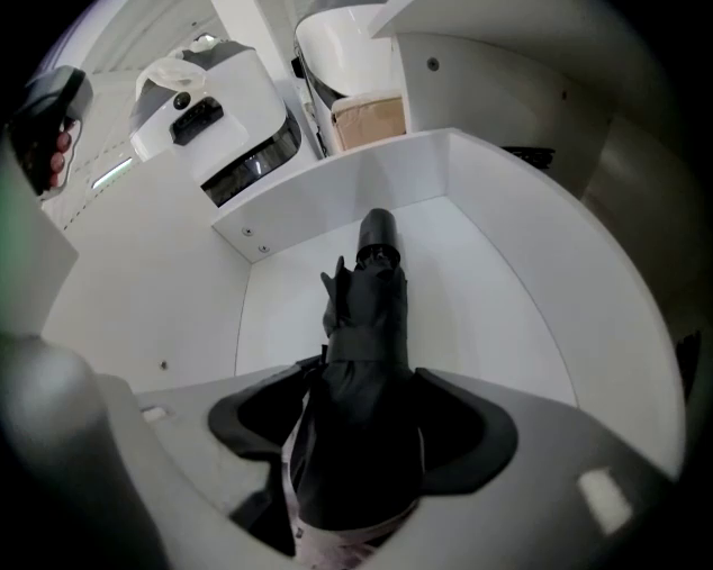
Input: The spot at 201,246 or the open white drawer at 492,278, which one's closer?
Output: The open white drawer at 492,278
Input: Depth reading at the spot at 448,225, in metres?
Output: About 0.180 m
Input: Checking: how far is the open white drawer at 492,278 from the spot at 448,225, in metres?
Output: About 0.080 m
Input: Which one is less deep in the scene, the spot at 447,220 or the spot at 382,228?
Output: The spot at 382,228
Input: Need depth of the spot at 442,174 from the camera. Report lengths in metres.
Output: About 0.183 m
